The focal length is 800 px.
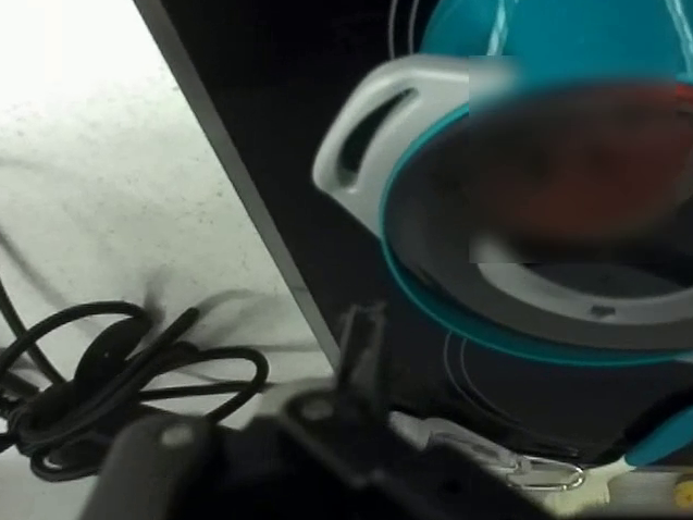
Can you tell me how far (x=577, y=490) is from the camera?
484mm

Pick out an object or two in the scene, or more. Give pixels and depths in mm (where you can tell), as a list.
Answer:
- dark see-through lid (673, 327)
- blue handle (672, 435): 409 mm

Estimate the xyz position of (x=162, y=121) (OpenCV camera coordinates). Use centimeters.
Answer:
(-6.9, -5.3, 31.4)

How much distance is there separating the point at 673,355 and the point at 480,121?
10.4 cm

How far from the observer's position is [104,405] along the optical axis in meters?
0.349

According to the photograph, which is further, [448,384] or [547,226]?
[448,384]

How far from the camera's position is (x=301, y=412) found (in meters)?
0.116

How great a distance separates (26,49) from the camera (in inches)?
11.76

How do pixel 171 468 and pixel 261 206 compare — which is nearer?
pixel 171 468

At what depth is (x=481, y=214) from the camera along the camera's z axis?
0.188 meters

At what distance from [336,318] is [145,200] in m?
0.104

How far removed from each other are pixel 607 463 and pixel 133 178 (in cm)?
31.0

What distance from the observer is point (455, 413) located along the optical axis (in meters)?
0.456

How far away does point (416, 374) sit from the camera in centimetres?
42.7

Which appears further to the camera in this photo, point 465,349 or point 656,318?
point 465,349

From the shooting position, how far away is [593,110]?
0.156 m

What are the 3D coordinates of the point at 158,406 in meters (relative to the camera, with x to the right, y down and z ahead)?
(-0.100, 0.079, 0.454)

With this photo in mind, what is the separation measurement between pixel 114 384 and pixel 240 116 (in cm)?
13.7
